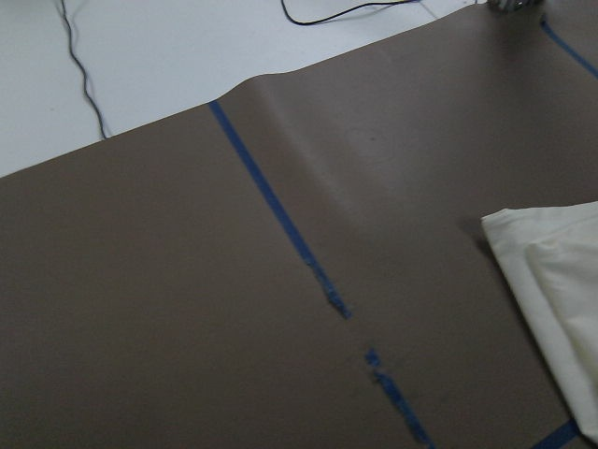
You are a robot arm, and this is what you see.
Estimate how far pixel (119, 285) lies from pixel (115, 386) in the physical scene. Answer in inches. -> 3.3 inches
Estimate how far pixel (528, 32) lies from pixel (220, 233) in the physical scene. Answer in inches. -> 16.0 inches
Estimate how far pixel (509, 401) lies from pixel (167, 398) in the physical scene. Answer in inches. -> 10.0 inches
